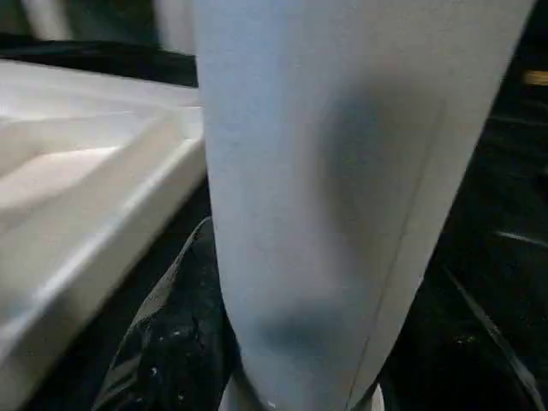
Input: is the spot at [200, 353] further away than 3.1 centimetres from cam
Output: Yep.
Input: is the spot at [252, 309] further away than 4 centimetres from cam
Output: Yep.
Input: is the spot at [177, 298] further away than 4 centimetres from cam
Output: Yep.
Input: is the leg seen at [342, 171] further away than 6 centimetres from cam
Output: Nope.
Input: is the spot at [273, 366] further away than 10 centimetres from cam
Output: Nope.
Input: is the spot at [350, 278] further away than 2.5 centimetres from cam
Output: Yep.
